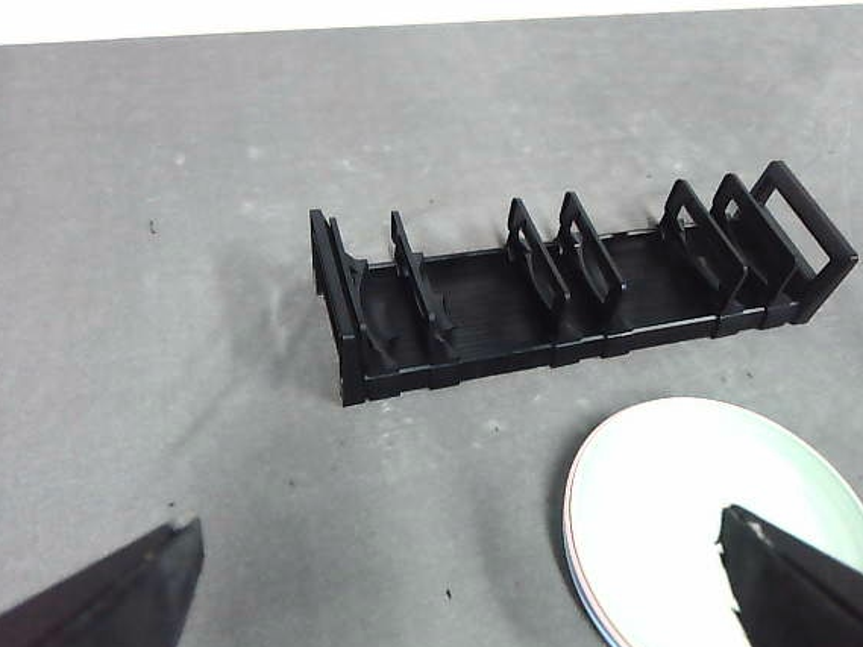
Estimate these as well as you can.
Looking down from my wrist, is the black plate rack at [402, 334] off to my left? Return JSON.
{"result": true}

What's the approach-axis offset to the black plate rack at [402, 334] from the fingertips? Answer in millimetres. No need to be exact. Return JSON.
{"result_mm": 394}

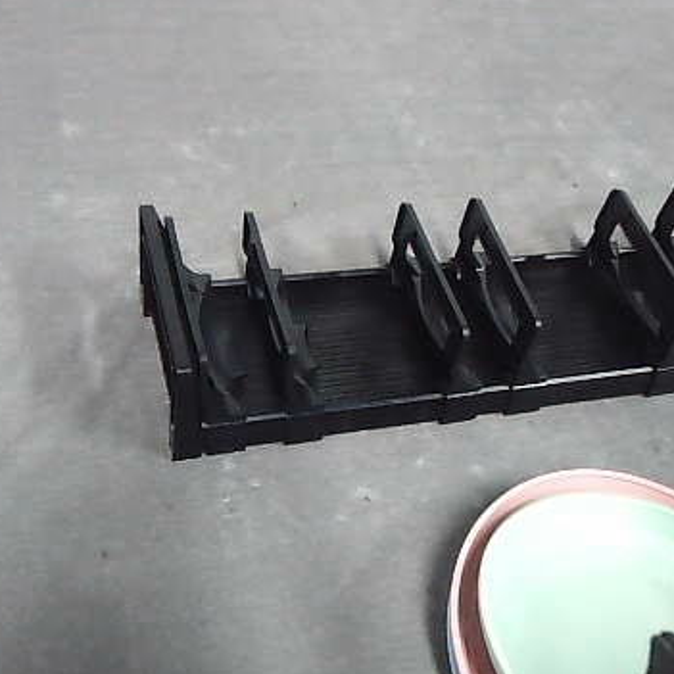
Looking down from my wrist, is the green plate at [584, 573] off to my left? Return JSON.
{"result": false}

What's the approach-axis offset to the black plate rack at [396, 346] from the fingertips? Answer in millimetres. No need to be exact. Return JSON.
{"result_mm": 431}

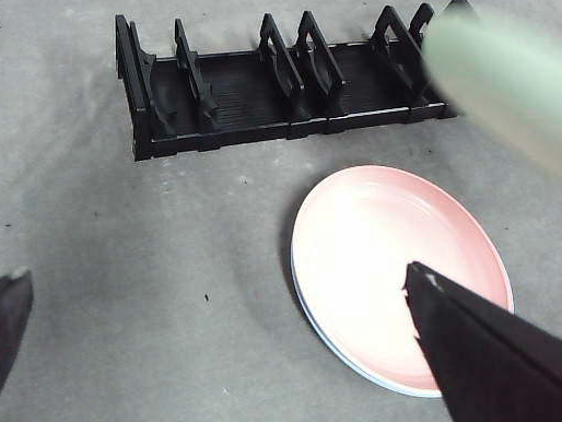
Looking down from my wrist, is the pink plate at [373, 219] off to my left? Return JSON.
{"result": false}

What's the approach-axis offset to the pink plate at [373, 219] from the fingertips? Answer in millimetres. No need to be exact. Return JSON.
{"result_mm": 320}

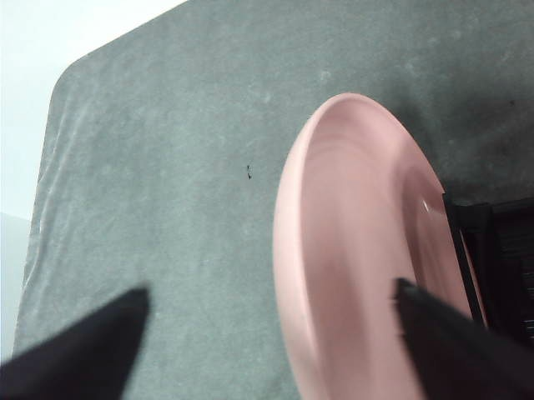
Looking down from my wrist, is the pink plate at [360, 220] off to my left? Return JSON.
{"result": false}

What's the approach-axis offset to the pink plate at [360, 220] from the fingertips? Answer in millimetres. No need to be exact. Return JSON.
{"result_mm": 74}

